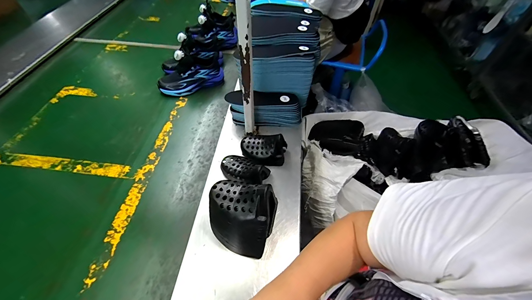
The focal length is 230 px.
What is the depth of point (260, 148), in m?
0.579
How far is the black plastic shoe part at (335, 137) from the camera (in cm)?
79.4
